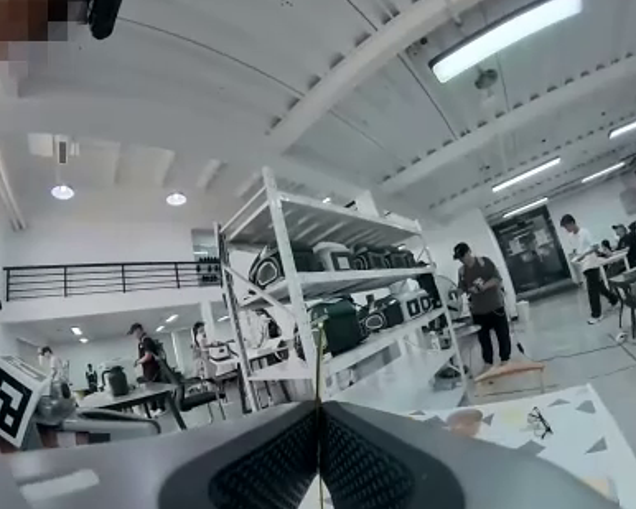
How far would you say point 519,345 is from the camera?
8.629ft

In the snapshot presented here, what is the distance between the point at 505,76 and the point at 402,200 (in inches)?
95.33

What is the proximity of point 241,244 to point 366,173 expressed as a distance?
2.174 metres

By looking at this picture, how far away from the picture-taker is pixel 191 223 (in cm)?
711.1

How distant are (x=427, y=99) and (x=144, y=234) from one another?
7.017m

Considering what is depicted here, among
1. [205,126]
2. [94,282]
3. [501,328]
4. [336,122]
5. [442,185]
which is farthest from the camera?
[94,282]

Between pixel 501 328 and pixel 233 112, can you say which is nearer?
pixel 233 112

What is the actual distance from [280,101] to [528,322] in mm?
5126

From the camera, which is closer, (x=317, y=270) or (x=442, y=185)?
(x=317, y=270)

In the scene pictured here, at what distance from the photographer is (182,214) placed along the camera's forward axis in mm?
6960

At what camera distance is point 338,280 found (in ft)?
4.126

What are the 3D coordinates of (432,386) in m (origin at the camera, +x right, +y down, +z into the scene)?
(1.212, 1.375, 2.247)

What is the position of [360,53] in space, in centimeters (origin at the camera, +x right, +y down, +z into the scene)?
(27.1, -137.8, 146.2)

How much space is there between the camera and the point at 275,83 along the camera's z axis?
5.463 feet

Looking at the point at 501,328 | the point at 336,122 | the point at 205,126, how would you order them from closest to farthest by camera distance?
the point at 205,126 → the point at 336,122 → the point at 501,328

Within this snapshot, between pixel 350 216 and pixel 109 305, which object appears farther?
pixel 109 305

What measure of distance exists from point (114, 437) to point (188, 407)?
8.498 ft

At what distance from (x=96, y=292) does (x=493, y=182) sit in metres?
9.039

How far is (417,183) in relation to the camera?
12.198 feet

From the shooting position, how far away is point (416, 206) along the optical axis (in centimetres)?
443.6

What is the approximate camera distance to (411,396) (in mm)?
1302

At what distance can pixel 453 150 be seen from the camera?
282.7cm

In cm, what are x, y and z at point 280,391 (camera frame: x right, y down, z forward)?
(-52.5, 187.0, 309.2)
